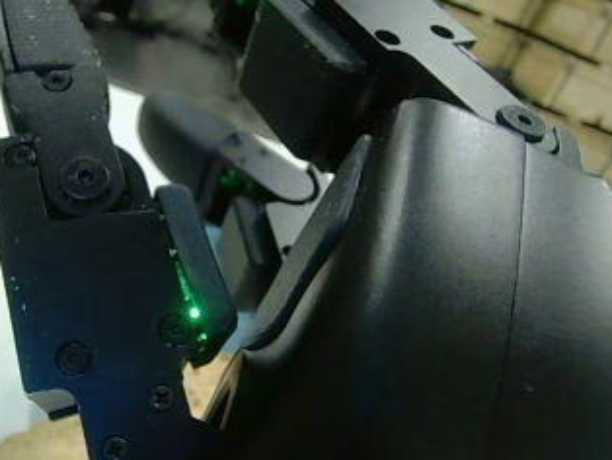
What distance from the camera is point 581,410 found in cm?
6.1

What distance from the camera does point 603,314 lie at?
68 millimetres

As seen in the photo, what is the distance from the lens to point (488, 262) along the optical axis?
6.6 centimetres

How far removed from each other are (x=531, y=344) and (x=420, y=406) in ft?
0.047

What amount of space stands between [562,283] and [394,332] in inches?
0.84

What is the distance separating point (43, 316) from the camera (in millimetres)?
69

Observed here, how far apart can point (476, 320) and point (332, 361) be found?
1.5cm

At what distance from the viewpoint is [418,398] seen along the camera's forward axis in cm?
5.7

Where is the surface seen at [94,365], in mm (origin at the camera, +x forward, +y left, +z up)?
(69, 26, -17)

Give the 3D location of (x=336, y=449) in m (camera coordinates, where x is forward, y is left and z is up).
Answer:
(0.055, -0.003, -0.020)

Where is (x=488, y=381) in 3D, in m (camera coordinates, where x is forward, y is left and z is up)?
(0.059, -0.017, -0.015)

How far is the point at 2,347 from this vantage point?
0.259 meters

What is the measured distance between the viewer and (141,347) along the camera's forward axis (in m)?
0.071

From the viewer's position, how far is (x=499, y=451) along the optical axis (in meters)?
0.057

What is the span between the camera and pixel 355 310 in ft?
0.198
